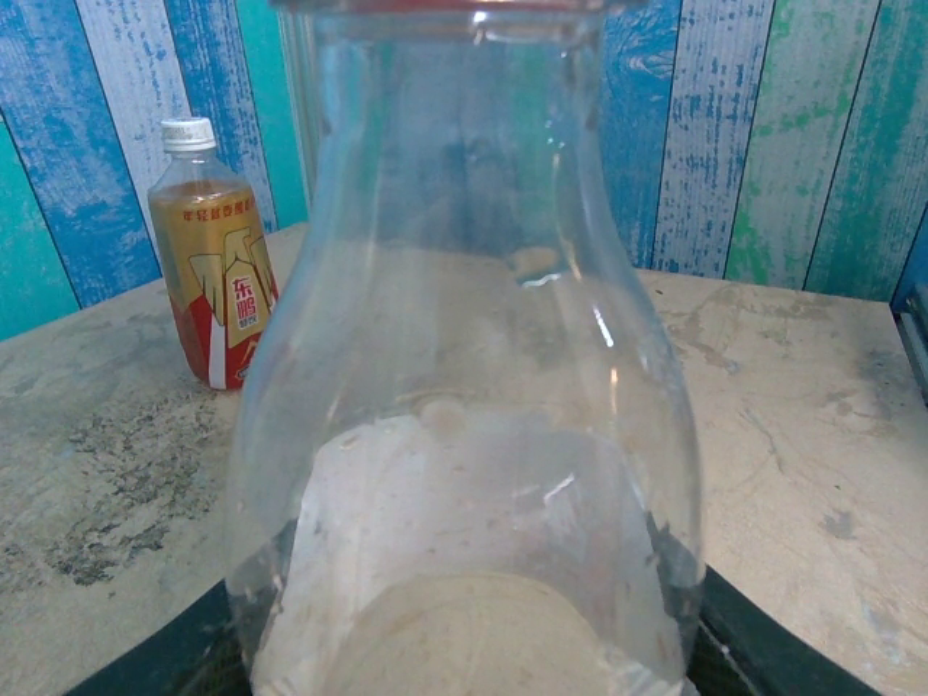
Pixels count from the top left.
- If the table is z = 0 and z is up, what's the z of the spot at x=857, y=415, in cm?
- The spot at x=857, y=415 is 0.0 cm above the table.
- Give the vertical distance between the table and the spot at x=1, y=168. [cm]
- The spot at x=1, y=168 is 13.5 cm above the table.
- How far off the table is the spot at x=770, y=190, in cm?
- Relative to the table, the height of the spot at x=770, y=190 is 8.1 cm.
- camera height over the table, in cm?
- The lens's height over the table is 22.2 cm.
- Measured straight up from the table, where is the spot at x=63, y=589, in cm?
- The spot at x=63, y=589 is 0.0 cm above the table.
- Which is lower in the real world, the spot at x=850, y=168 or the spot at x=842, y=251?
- The one that's lower is the spot at x=842, y=251.
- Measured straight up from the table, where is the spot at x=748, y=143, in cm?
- Relative to the table, the height of the spot at x=748, y=143 is 12.6 cm.
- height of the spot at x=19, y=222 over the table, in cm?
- Measured up from the table, the spot at x=19, y=222 is at 8.8 cm.
